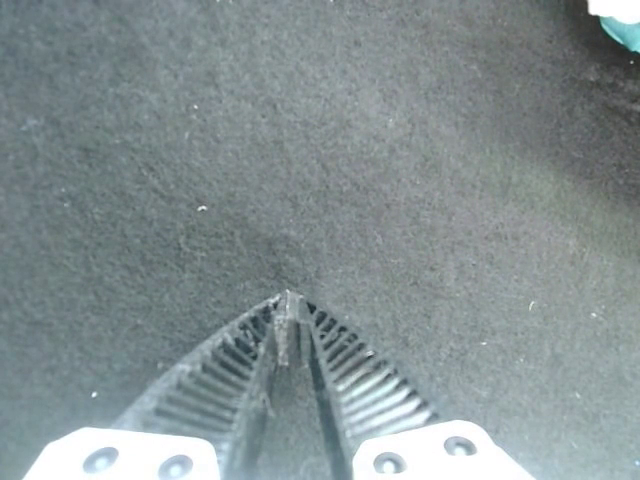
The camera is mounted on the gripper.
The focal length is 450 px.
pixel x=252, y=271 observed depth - 5.0 inches
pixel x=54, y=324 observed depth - 4.7 inches
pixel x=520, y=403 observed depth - 5.3 inches
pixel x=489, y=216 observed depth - 5.5 inches
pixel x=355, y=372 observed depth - 3.7 inches
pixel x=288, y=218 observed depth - 5.1 inches
